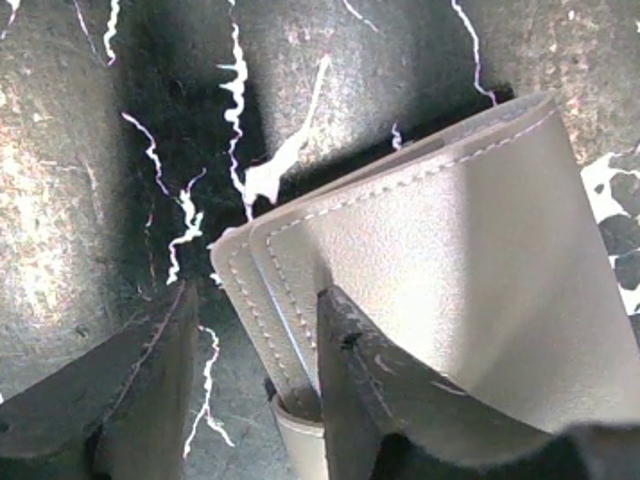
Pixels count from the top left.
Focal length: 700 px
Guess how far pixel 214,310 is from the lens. Maybe 16.2 cm.
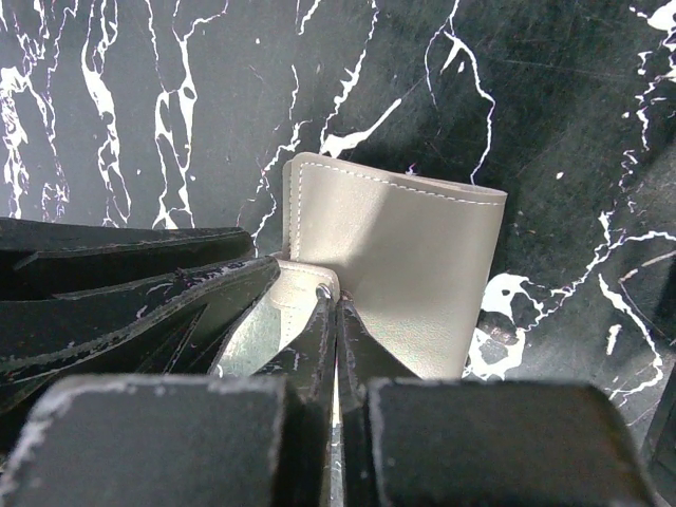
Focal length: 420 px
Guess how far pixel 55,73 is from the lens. Maybe 22.0 cm.
